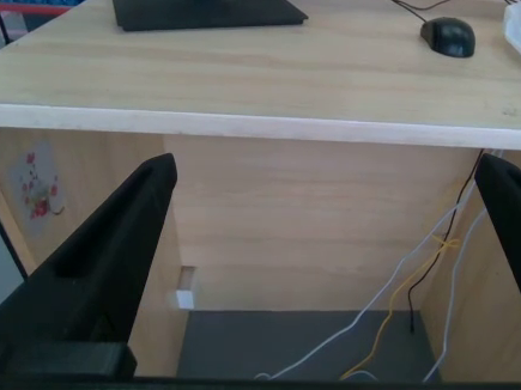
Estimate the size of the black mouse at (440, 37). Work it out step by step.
Physical span ≈ 5.9 cm
Edge pixels: (423, 37), (474, 37)
Apparent span = 474 - 423 = 51 px
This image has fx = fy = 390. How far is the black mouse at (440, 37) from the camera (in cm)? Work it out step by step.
Depth = focal length * physical span / apparent span = 390 * 5.9 / 51 = 45.1 cm
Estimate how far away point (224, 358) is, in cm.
111.8
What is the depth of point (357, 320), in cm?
120.7
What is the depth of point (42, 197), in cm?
43.6
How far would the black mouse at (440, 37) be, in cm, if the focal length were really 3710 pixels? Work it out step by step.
Depth = focal length * physical span / apparent span = 3710 * 5.9 / 51 = 429.2 cm
